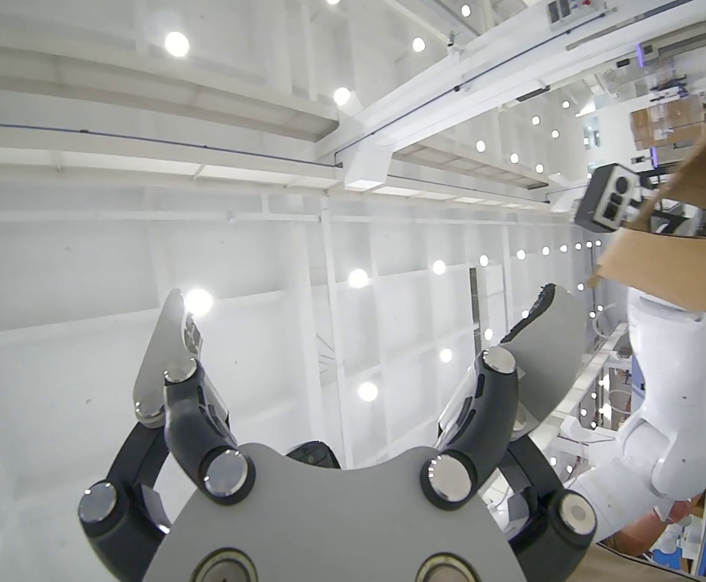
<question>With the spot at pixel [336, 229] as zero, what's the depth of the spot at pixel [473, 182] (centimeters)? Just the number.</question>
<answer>121</answer>
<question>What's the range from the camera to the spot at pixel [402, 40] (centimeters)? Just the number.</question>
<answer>398</answer>
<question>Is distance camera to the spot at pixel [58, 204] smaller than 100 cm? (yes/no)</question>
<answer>no</answer>
